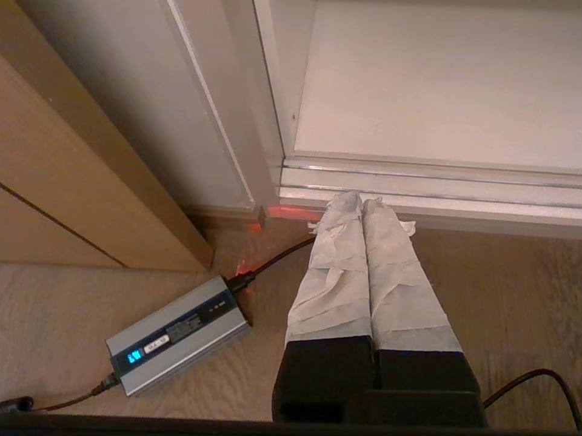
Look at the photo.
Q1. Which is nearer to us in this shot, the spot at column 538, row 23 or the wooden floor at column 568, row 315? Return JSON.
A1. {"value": "wooden floor at column 568, row 315"}

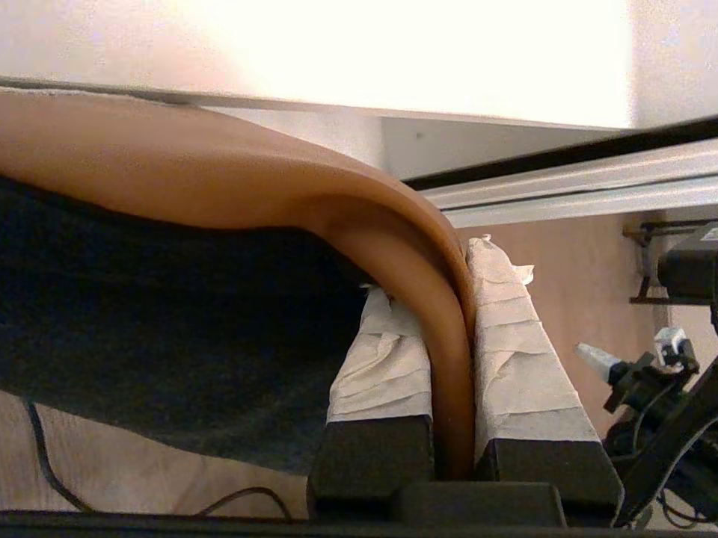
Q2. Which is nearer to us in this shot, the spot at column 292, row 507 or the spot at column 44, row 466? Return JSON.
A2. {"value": "spot at column 44, row 466"}

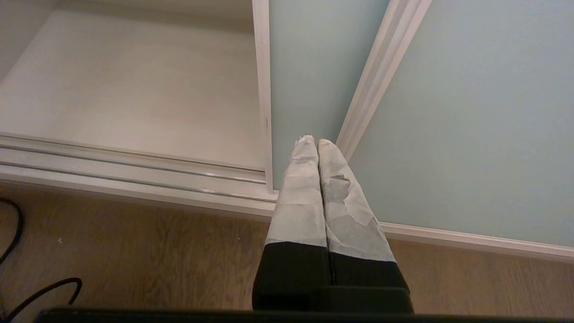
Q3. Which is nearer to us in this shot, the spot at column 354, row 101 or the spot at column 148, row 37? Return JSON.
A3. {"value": "spot at column 354, row 101"}

